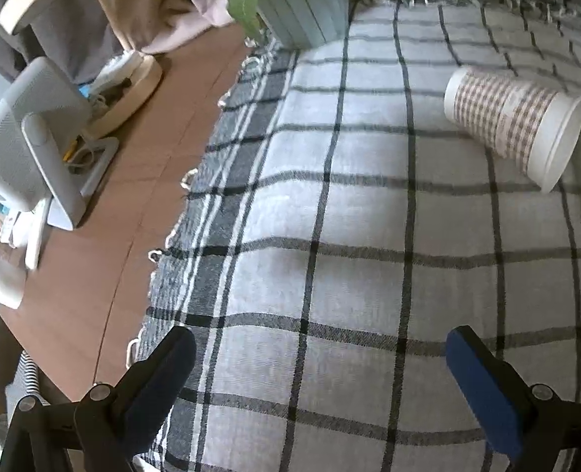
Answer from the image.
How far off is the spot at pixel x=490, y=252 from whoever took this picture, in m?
I'd estimate 0.157 meters.
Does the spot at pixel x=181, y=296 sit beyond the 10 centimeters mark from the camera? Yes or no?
yes
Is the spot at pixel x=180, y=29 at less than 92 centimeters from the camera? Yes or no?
yes
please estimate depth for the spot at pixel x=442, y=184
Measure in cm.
Maybe 18.8 centimeters.
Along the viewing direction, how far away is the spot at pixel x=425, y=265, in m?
About 0.172 meters.
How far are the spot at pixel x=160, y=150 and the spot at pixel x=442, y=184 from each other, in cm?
Close to 30.7 centimeters.
